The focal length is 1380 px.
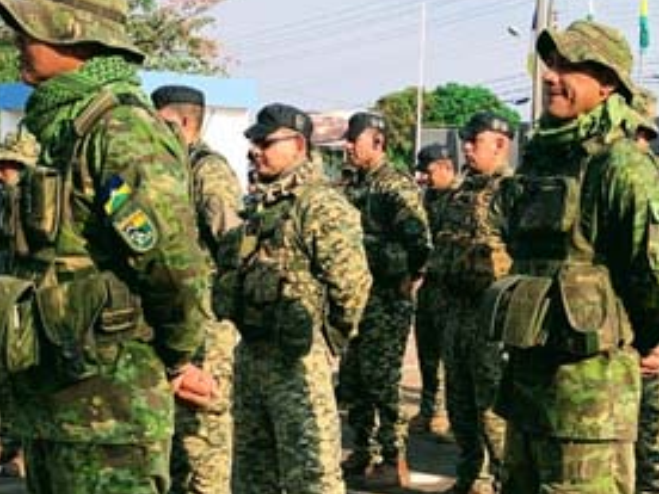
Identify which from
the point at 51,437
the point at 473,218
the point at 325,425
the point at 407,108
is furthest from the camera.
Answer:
the point at 407,108

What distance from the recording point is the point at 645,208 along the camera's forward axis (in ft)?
12.0

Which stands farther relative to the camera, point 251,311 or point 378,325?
point 378,325

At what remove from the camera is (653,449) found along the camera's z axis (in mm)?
5505

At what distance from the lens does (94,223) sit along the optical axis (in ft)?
10.5

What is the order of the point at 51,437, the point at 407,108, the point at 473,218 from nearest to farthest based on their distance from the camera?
the point at 51,437 → the point at 473,218 → the point at 407,108

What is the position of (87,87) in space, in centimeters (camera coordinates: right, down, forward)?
(-57, -37, 328)

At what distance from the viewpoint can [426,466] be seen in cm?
795

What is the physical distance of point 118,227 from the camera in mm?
3085

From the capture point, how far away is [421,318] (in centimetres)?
865

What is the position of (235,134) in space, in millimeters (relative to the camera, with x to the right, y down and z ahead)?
(-1962, -2321, 28994)

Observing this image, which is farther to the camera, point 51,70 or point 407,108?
point 407,108

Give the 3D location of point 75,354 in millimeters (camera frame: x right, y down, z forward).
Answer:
(-574, 244, 3118)

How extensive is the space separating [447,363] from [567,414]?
11.7 feet

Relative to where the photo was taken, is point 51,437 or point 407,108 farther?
point 407,108

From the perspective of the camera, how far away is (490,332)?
379cm

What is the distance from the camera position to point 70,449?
3.16 metres

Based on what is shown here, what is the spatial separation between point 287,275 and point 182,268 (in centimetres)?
183

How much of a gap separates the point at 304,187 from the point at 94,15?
6.46 feet

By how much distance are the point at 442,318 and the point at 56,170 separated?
15.1 feet

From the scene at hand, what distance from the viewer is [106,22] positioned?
11.1 feet

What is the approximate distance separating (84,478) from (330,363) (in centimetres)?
212

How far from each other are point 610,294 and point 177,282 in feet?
4.05
